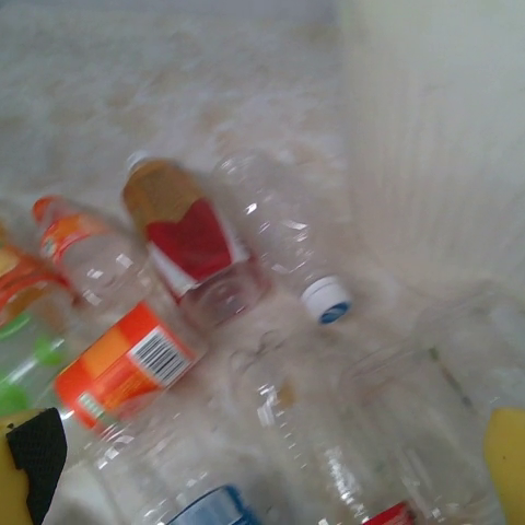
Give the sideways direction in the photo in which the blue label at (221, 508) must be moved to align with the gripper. Right.
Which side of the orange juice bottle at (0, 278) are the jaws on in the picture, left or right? Right.
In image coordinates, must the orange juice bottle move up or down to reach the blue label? Down.
